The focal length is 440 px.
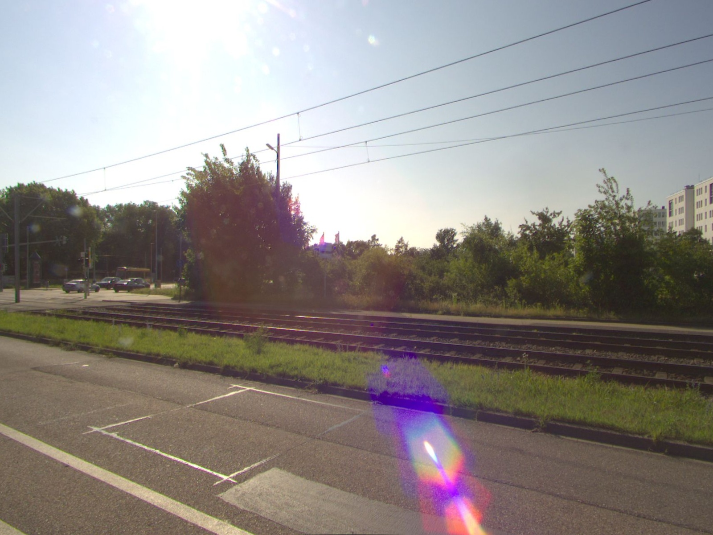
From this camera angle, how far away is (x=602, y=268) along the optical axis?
19168 millimetres

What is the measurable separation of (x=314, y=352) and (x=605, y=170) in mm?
15599

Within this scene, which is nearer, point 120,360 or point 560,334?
point 120,360

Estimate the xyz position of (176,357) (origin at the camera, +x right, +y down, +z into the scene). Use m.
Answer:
(-3.39, 1.62, 8.11)

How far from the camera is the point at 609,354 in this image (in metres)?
9.72

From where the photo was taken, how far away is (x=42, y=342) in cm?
1068

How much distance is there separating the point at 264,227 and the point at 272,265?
2.61 metres

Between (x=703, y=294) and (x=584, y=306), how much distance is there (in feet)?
13.2

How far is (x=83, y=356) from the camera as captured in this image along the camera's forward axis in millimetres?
8665

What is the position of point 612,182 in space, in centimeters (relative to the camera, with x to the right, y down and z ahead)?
(1034, -329, 1800)

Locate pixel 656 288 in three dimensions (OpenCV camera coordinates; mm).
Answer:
(11720, 787, 17431)

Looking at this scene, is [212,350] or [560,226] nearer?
[212,350]

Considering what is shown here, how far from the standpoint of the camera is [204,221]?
32173 millimetres

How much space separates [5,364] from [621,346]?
498 inches

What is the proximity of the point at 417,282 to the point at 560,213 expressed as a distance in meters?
20.3

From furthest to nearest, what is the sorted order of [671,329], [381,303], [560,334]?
[381,303]
[671,329]
[560,334]

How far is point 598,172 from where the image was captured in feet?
61.0

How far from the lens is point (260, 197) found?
94.1 feet

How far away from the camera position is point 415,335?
13.1 m

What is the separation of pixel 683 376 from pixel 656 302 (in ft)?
38.3

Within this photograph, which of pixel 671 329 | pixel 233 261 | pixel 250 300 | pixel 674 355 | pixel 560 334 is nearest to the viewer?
pixel 674 355

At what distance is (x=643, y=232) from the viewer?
58.6 feet

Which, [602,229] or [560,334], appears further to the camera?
[602,229]
